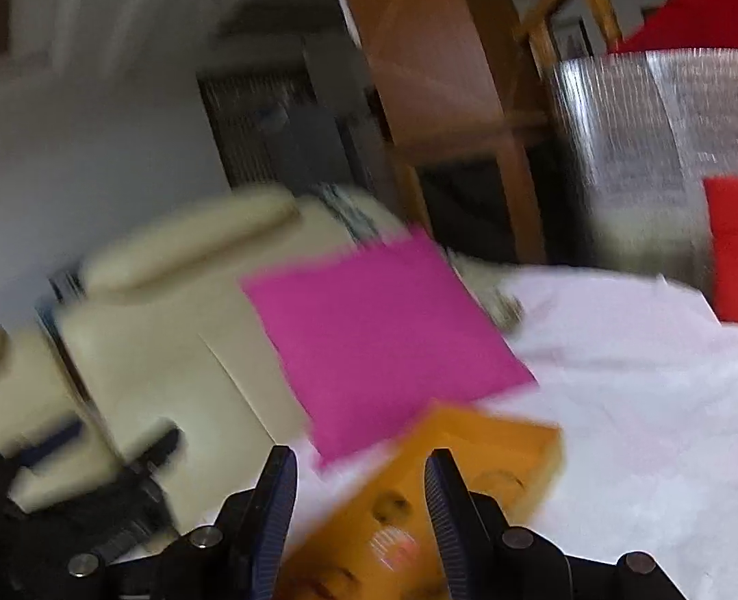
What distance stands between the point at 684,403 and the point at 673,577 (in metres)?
0.302

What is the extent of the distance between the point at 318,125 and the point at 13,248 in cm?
342.6

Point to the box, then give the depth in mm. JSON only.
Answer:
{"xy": [521, 448], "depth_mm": 505}

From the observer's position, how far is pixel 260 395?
0.680m

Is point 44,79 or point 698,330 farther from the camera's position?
point 44,79

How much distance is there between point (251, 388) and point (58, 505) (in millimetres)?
564

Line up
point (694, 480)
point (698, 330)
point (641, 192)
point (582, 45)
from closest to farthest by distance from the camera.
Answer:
point (694, 480)
point (698, 330)
point (641, 192)
point (582, 45)

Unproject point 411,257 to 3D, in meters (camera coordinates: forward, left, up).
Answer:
(0.780, -0.078, 0.079)

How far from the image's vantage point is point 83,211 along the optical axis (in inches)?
128.96

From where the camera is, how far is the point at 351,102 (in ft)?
18.166

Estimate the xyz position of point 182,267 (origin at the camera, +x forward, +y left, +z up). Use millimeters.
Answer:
(788, 373, 72)

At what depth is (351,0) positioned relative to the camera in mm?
1051

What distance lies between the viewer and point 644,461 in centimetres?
41.4

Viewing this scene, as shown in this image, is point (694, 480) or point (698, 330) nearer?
point (694, 480)

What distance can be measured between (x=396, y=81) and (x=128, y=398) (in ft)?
3.445

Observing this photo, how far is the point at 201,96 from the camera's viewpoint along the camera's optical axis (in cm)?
407.1

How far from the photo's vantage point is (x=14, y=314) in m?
2.824

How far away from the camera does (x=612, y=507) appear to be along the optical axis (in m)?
0.373
